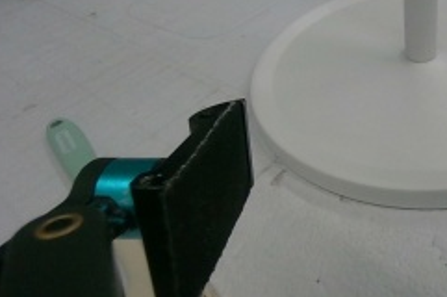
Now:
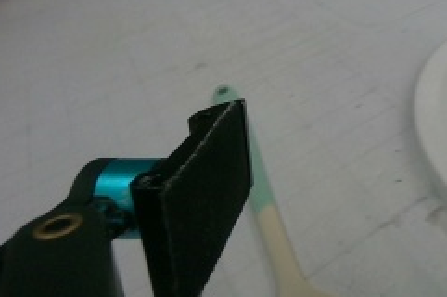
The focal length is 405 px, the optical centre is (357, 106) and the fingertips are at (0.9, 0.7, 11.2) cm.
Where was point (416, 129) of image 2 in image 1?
[254, 112]
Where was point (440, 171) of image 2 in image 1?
[279, 142]
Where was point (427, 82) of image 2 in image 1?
[262, 72]
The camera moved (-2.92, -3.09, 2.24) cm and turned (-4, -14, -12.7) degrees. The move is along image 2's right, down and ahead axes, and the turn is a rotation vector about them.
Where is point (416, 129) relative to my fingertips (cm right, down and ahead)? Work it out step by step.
In image 1: (254, 112)
Lens distortion: small
Without the rotation = (254, 112) rotated by (4, 14, 12.7) degrees = (358, 73)
Shift in x = 358 - 416 = -58 px
Pixels from centre = 358 - 357 = 1 px
Depth = (focal length · move right - pixels from centre · move ahead) / shift = (405 · (-2.92) - 1 · 2.24) / (-58) = (-1182.6 - 2.24) / (-58) = -1184.84 / (-58) = 20.4 cm
Right of the camera = (x - centre x) · depth / focal length = (416 - 357) · 20.4 / 405 = 3.0 cm
Down from the camera = (y - centre y) · depth / focal length = (129 - 106) · 20.4 / 405 = 1.2 cm
Offset = (right, down, depth) - fingertips = (3.0, 1.2, 20.4) - (0.9, 0.7, 11.2) = (2.1, 0.5, 9.2) cm
Would the fingertips close on that exact spot? no
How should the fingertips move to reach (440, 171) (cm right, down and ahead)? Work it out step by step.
In image 1: (279, 142)
Lens distortion: small
Without the rotation = (279, 142) rotated by (4, 14, 12.7) degrees = (375, 107)
Shift in x = 375 - 440 = -65 px
Pixels from centre = 375 - 357 = 18 px
Depth = (focal length · move right - pixels from centre · move ahead) / shift = (405 · (-2.92) - 18 · 2.24) / (-65) = (-1182.6 - 40.32) / (-65) = -1222.92 / (-65) = 18.8 cm
Right of the camera = (x - centre x) · depth / focal length = (440 - 357) · 18.8 / 405 = 3.9 cm
Down from the camera = (y - centre y) · depth / focal length = (171 - 106) · 18.8 / 405 = 3.0 cm
Offset = (right, down, depth) - fingertips = (3.9, 3.0, 18.8) - (0.9, 0.7, 11.2) = (3.0, 2.3, 7.6) cm
Would the fingertips close on that exact spot? no
